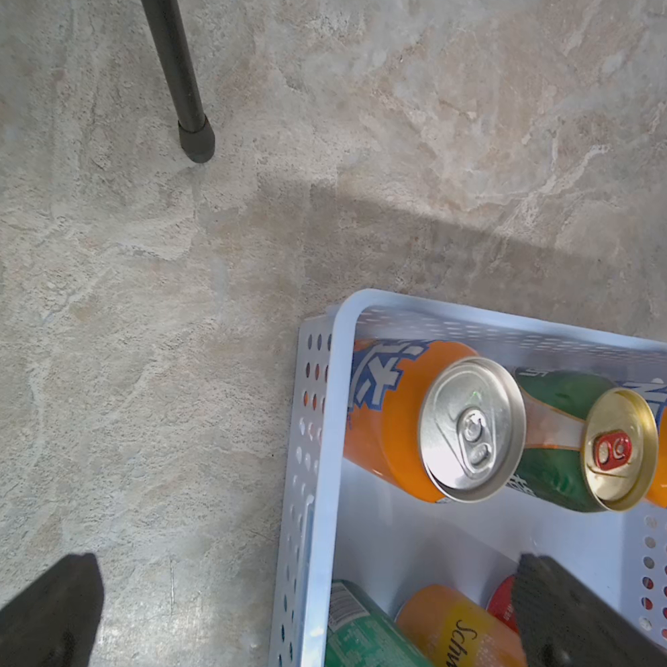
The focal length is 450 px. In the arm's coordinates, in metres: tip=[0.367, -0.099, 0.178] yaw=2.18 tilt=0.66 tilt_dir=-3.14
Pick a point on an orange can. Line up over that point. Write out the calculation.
Orange can: pixel (437, 403)
Going straight down, the gripper lands at: (188, 432)
Offset right in the picture ≈ 0.076 m
Offset up in the picture ≈ 0.024 m
Picture right, in the arm's axes = (cos(yaw), sin(yaw)) = (cos(2.18), sin(2.18)) = (-0.572, 0.820)
Picture up, in the arm's axes = (-sin(yaw), cos(yaw)) = (-0.820, -0.572)
Move = offset right × picture right + offset up × picture up = 0.076 × (-0.572, 0.820) + 0.024 × (-0.820, -0.572) = (-0.063, 0.049) m
Target = tip + move = (0.367, -0.099) + (-0.063, 0.049) = (0.304, -0.050) m
Length of the move = √((-0.063)² + 0.049²) = 0.080 m
Lined up before the move (within 0.02 m)? 0.080 ≥ 0.02, so no
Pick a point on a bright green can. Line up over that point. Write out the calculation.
Bright green can: pixel (589, 459)
Going straight down, the gripper lands at: (188, 432)
Offset right in the picture ≈ 0.159 m
Offset up in the picture ≈ -0.003 m
Picture right, in the arm's axes = (cos(yaw), sin(yaw)) = (cos(2.18), sin(2.18)) = (-0.572, 0.820)
Picture up, in the arm's axes = (-sin(yaw), cos(yaw)) = (-0.820, -0.572)
Move = offset right × picture right + offset up × picture up = 0.159 × (-0.572, 0.820) + (-0.003) × (-0.820, -0.572) = (-0.088, 0.132) m
Target = tip + move = (0.367, -0.099) + (-0.088, 0.132) = (0.279, 0.033) m
Length of the move = √((-0.088)² + 0.132²) = 0.159 m
Lined up before the move (within 0.02 m)? 0.159 ≥ 0.02, so no
